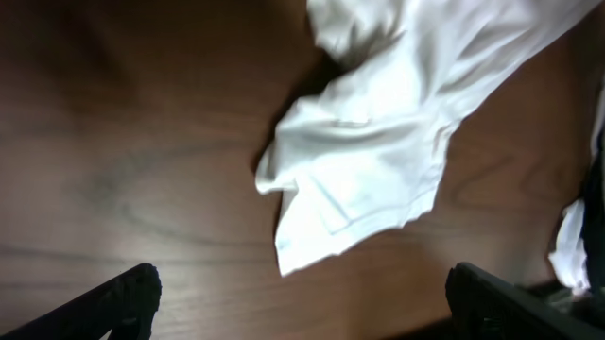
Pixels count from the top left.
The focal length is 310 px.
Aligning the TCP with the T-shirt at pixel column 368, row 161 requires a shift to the right.
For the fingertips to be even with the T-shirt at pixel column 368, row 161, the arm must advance 15.4 centimeters.
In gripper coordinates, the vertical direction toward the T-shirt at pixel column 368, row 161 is down.
